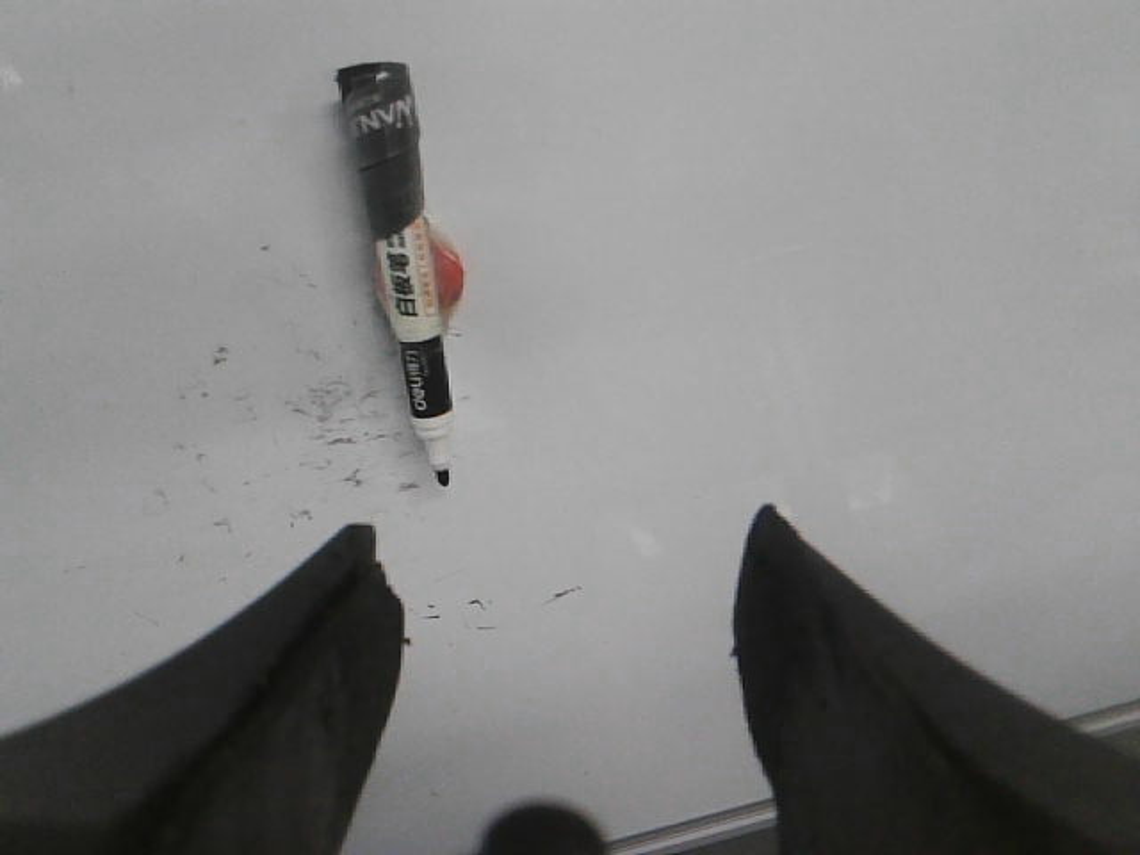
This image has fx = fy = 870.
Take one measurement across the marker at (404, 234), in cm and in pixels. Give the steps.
True span ≈ 13.1 cm
Edges: (370, 62), (450, 458)
Apparent span = √((450 - 370)² + (458 - 62)²) = 404 px
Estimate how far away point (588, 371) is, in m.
0.322
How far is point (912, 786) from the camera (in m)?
0.075
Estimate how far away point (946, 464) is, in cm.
36.2
